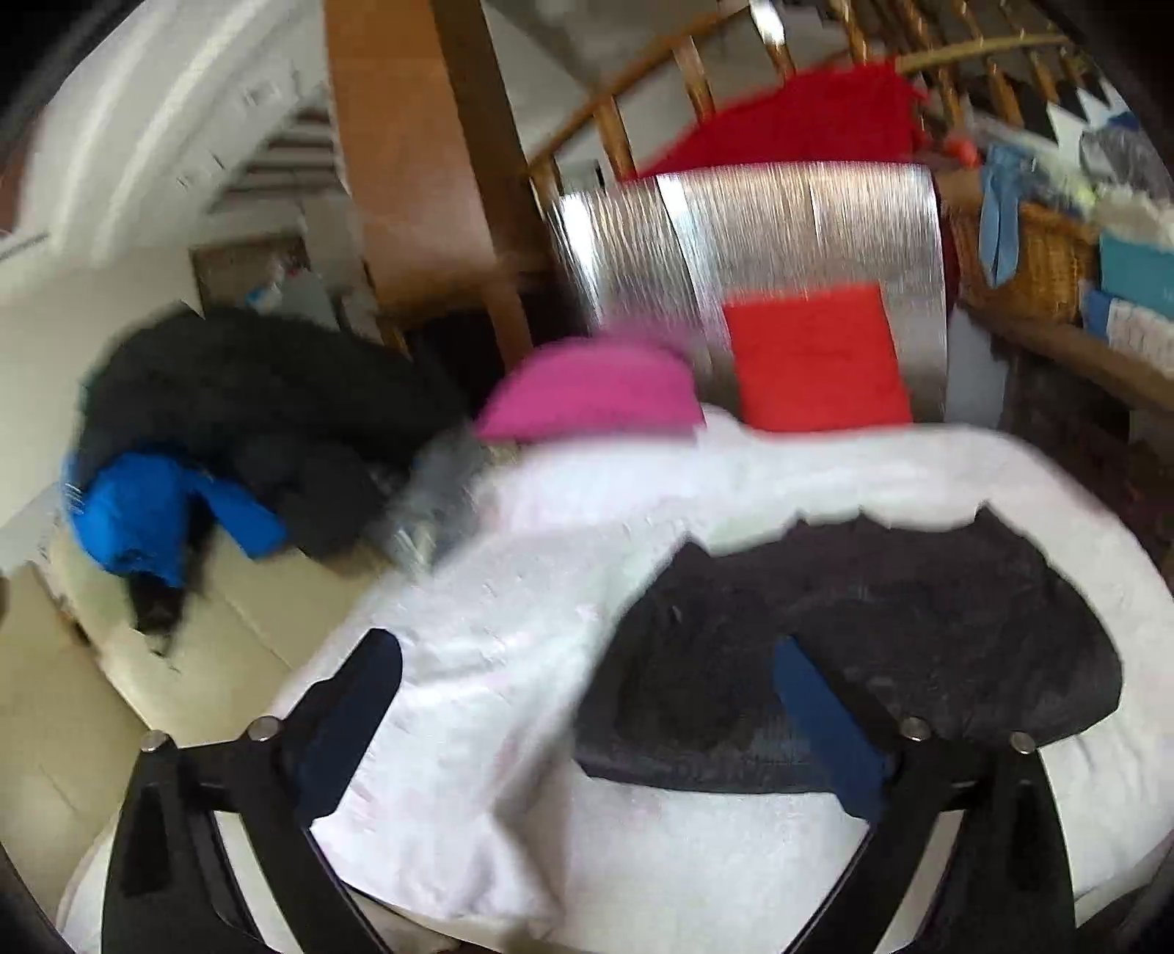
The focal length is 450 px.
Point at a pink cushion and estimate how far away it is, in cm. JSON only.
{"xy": [580, 385], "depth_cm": 75.5}
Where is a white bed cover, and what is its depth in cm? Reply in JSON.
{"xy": [467, 820], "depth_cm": 30.4}
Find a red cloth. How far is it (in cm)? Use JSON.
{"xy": [817, 359], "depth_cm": 85.7}
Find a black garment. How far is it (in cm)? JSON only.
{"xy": [960, 627], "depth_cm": 27.1}
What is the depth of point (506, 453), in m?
0.811
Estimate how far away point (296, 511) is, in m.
0.554
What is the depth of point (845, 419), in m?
0.806
